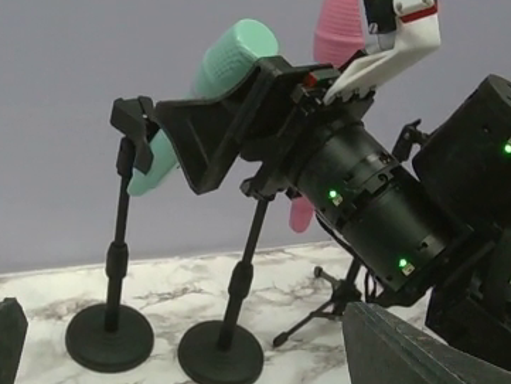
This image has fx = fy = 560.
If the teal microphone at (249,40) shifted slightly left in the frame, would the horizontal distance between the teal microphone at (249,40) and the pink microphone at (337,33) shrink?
no
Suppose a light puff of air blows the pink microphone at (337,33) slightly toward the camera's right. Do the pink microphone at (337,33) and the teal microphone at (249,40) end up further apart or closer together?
further apart
